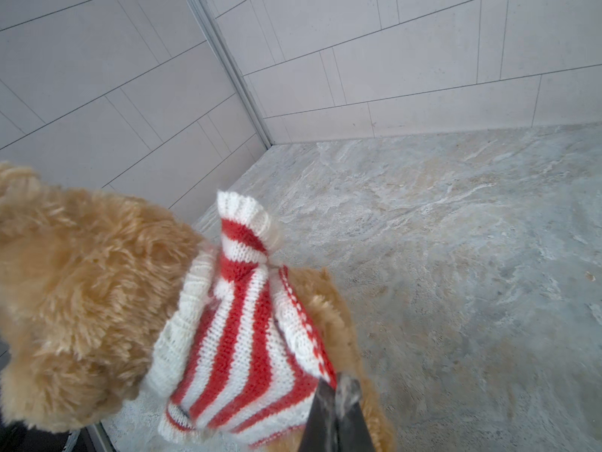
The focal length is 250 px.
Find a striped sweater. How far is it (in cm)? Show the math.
Position in the image: (241, 361)
Endpoints: (153, 354), (295, 296)
Apparent size = sqrt((295 - 153)^2 + (354 - 296)^2) = 153 px
Actual size ≈ 6.2 cm
Distance = focal length * actual size / apparent size = 250 * 6.2 / 153 = 10.1 cm
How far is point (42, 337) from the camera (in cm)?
9.1
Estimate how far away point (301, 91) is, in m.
0.697
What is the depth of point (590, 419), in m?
0.205
